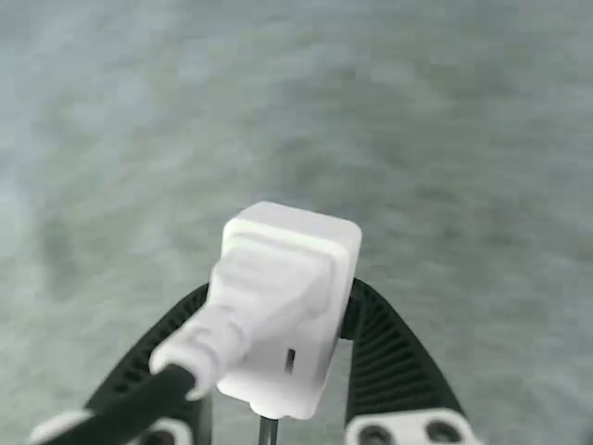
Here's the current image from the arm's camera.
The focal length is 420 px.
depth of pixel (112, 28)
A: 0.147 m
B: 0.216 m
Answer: A
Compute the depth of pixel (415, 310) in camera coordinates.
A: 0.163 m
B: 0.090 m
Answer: A
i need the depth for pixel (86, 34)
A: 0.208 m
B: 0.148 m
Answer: B
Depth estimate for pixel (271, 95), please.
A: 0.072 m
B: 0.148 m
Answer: B
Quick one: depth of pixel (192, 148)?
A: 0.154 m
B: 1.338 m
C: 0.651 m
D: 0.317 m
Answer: A
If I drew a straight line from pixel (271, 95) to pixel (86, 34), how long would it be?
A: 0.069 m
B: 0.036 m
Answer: A
